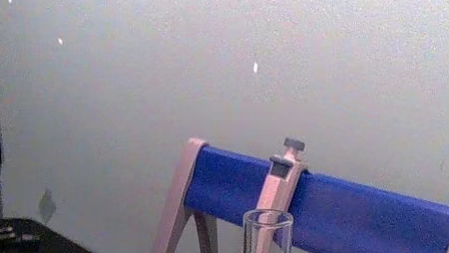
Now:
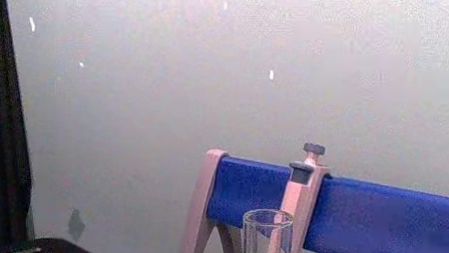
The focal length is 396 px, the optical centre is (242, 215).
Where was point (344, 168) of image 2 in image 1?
[320, 163]
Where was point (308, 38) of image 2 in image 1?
[293, 34]
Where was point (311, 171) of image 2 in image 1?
[290, 166]
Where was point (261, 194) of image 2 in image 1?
[239, 185]
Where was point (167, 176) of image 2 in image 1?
[145, 162]
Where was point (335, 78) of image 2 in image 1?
[317, 76]
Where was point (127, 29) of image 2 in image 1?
[111, 9]
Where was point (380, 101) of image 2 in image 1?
[359, 102]
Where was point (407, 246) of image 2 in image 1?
[377, 243]
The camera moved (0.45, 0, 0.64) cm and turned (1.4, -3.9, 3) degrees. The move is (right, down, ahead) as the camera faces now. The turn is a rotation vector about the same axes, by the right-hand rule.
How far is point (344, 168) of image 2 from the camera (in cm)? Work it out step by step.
Same point in image 1: (320, 163)
Lens distortion: small
With the camera's turn undone = (320, 163) rotated by (-1.4, 3.9, -3) degrees = (345, 167)
Parallax in x = 345 − 344 = 1 px, too small to triangulate
Depth ≈ 45.1 cm
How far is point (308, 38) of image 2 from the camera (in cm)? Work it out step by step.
Same point in image 1: (293, 34)
Lens distortion: small
With the camera's turn undone = (293, 34) rotated by (-1.4, 3.9, -3) degrees = (311, 41)
Parallax in x = 311 − 308 = 3 px, too small to triangulate
Depth ≈ 44.9 cm
